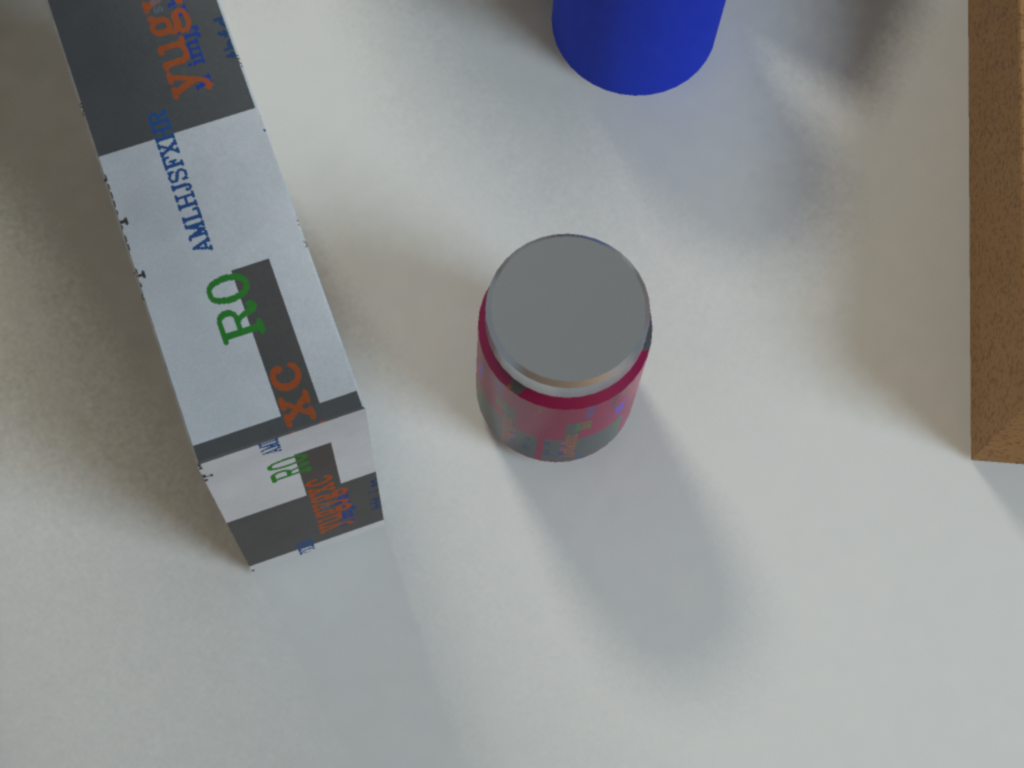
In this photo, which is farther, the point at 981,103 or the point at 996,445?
the point at 981,103

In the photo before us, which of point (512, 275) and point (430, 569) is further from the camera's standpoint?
point (430, 569)

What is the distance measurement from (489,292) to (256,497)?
11.5 centimetres

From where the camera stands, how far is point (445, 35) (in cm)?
79.7

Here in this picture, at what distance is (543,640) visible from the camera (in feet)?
2.340

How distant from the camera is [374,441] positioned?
73.7 cm

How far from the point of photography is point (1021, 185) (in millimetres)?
700

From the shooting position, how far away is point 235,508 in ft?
2.053

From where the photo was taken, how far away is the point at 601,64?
772mm

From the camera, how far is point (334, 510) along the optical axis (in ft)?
2.217

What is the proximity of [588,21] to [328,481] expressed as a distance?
23.9 centimetres

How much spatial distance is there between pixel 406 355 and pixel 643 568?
13.4 centimetres

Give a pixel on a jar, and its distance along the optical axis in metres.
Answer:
(561, 347), 0.648 metres

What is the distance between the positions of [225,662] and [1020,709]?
12.54 inches

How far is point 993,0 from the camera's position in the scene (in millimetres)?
765

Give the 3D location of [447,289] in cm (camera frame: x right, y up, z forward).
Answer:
(-2.8, 4.0, 75.9)

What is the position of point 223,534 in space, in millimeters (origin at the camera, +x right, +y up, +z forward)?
(-118, -61, 723)
